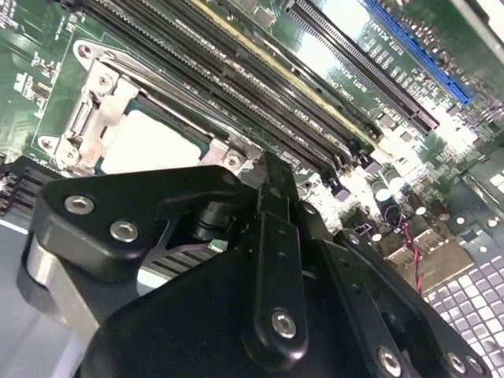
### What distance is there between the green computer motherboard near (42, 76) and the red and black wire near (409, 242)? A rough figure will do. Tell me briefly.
The distance is about 0.21 m.

